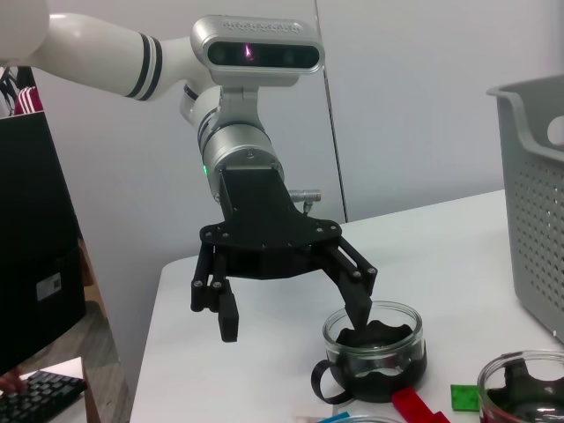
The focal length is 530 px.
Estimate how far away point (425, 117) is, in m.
0.836
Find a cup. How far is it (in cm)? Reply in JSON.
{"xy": [384, 361], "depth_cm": 38.1}
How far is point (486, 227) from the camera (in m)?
0.693
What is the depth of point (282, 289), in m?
0.624
